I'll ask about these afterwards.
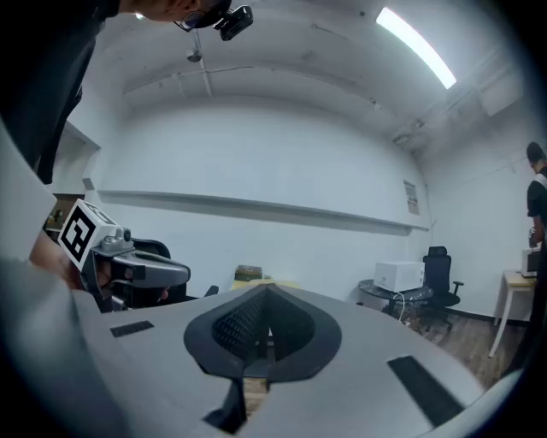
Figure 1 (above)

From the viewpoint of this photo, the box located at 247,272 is 106 cm away.
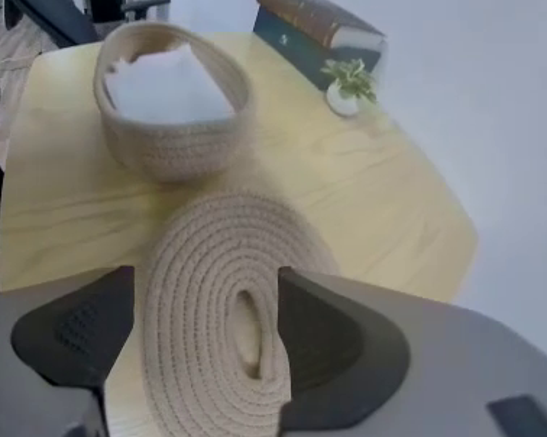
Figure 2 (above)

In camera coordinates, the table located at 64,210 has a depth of 14 cm.
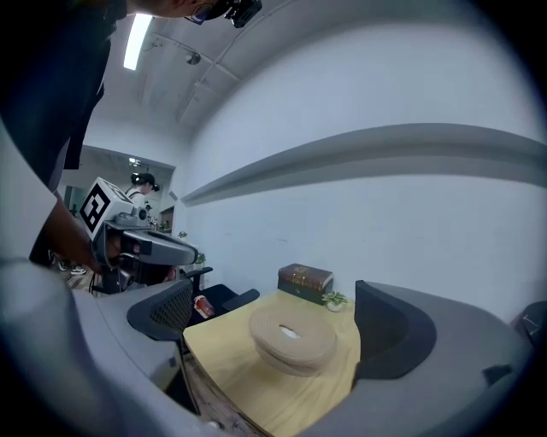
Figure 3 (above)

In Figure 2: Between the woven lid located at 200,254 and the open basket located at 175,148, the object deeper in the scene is the woven lid.
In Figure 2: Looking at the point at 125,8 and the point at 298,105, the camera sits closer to the point at 298,105.
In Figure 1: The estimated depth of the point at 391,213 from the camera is 136 cm.
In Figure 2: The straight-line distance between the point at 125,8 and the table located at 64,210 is 98 cm.
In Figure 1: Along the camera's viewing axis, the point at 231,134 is 127 cm out.
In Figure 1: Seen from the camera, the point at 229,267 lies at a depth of 119 cm.
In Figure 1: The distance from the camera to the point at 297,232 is 133 cm.
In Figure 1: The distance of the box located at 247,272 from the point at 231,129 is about 153 cm.
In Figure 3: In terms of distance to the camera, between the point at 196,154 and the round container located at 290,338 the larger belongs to the point at 196,154.
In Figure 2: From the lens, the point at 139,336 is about 14 cm away.
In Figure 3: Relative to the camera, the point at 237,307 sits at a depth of 57 cm.
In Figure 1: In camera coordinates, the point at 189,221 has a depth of 119 cm.
